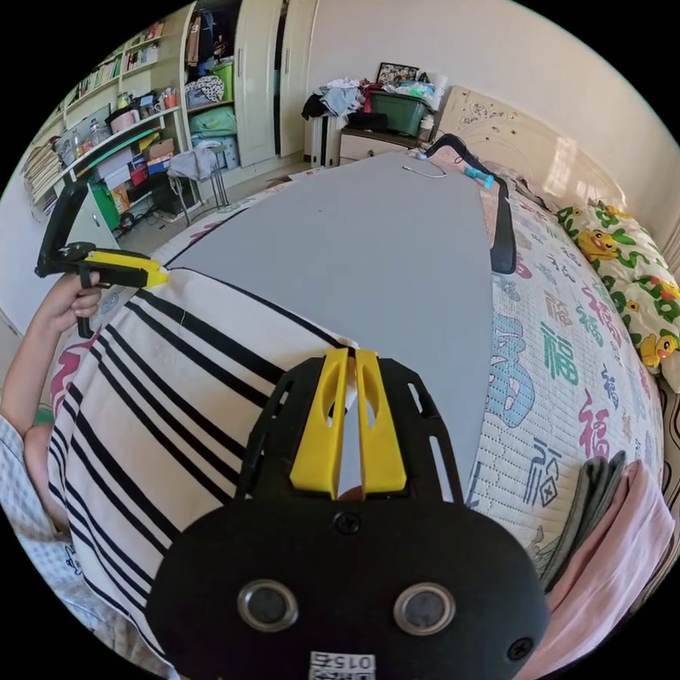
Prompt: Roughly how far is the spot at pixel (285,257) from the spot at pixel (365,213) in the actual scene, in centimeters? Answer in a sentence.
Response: The 3D distance between the spot at pixel (285,257) and the spot at pixel (365,213) comes to 20.7 cm.

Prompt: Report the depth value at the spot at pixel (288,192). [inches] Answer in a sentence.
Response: The depth of the spot at pixel (288,192) is 17.0 in.

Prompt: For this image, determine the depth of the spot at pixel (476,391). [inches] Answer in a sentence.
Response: The spot at pixel (476,391) lies at roughly 8.0 in from the camera.

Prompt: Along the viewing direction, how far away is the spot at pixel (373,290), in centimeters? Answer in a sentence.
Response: The camera is separated from the spot at pixel (373,290) by 26.9 cm.

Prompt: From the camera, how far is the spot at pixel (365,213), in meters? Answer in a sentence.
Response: Measured from the camera, the spot at pixel (365,213) is 0.390 m away.

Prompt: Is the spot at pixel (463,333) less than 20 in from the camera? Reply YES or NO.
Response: YES

